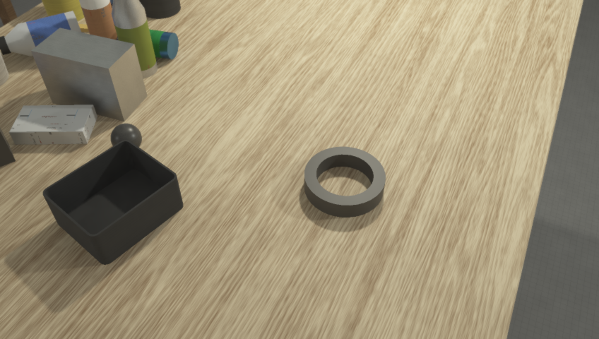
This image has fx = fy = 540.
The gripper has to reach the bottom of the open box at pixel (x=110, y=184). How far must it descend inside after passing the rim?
Roughly 53 mm.

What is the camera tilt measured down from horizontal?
Roughly 46°.

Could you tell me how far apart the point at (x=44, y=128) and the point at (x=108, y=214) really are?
Roughly 186 mm.

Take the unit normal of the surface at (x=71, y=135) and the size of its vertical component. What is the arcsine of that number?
Roughly 0°.

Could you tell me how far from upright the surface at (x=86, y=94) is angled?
Roughly 0°.

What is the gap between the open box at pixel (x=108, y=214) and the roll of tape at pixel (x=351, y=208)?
Roughly 161 mm.

